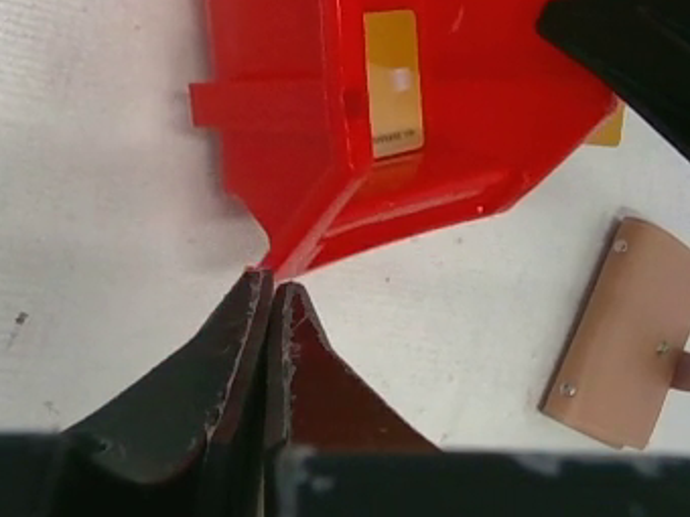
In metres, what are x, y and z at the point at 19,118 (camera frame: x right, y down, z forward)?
(-0.100, -0.043, 0.237)

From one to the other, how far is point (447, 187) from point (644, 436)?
0.734 ft

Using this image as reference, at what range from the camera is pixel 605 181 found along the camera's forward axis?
391 millimetres

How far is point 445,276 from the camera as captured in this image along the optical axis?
34.7 cm

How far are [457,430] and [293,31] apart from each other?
0.220 m

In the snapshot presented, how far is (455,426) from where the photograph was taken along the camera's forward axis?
368 mm

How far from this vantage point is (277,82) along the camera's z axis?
21.7 centimetres

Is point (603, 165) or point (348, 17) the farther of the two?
point (603, 165)

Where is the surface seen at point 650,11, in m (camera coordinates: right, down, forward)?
(0.089, -0.072, 0.233)

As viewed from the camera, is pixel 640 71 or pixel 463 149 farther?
pixel 463 149

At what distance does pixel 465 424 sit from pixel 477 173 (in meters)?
0.138

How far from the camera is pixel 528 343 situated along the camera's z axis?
384 millimetres

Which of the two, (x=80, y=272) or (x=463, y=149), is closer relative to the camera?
(x=80, y=272)

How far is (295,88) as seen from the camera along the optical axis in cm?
20.8

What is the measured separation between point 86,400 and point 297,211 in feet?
0.357

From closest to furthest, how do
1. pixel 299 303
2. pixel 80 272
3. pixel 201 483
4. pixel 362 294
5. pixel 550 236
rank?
pixel 201 483 → pixel 299 303 → pixel 80 272 → pixel 362 294 → pixel 550 236

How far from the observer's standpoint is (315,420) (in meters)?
0.083

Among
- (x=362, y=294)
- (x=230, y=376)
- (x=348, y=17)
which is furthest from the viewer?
(x=362, y=294)

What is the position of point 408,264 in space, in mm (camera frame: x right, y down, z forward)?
(26, 2, 334)

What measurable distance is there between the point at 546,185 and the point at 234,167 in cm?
17.3

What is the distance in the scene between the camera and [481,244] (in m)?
0.355

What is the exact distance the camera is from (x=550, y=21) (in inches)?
10.17

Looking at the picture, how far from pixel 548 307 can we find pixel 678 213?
10.1 centimetres
